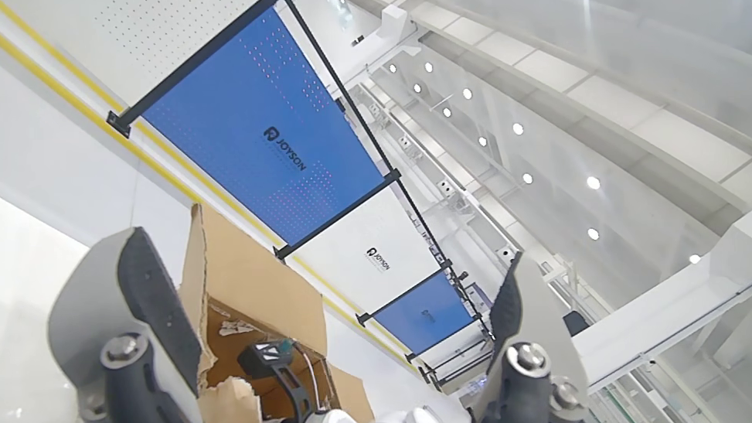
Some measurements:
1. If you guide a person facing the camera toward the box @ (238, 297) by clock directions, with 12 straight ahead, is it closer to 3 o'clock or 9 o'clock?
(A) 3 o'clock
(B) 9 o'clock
A
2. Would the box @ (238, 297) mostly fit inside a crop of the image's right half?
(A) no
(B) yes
A
